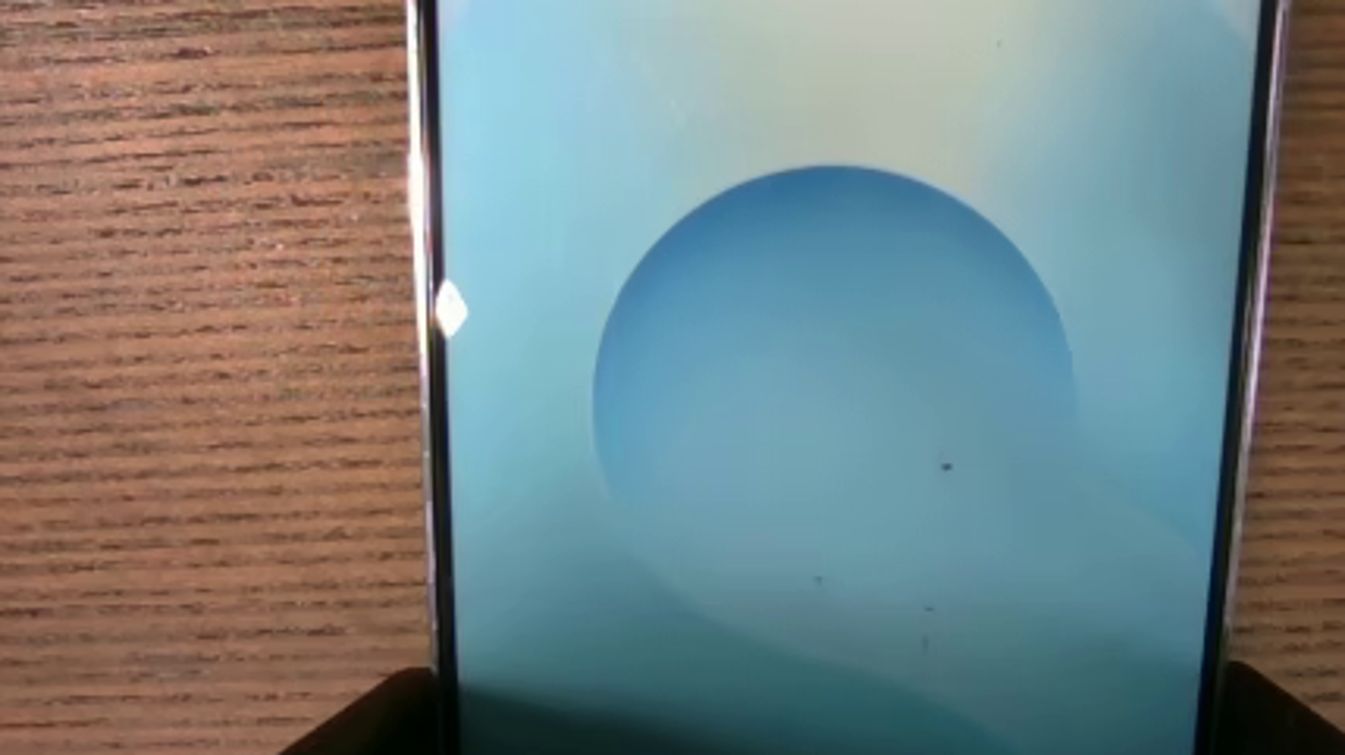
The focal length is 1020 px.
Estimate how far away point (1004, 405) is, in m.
0.086
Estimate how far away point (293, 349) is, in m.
0.096
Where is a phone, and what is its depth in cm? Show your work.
Pixel: (844, 79)
Opposite edges: (424, 377), (1249, 377)
Apparent size = 1249 − 424 = 825 px
True size ≈ 7.0 cm
Depth = focal length × true size ÷ apparent size = 1020 × 7.0 ÷ 825 = 8.7 cm
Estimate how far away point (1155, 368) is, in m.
0.086
